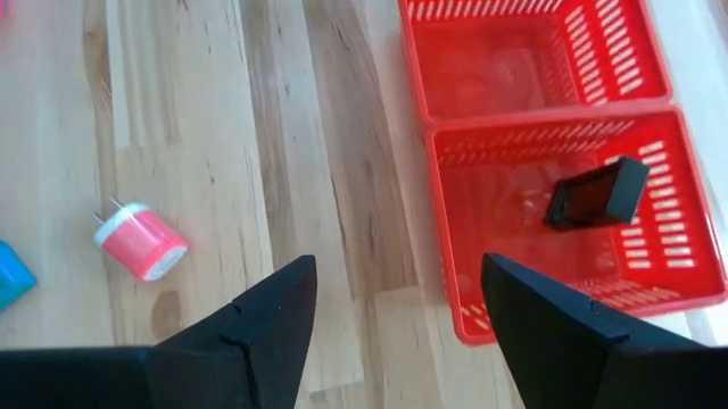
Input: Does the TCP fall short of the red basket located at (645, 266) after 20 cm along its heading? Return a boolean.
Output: False
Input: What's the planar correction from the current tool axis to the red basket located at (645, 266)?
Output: 166 mm right, 64 mm down.
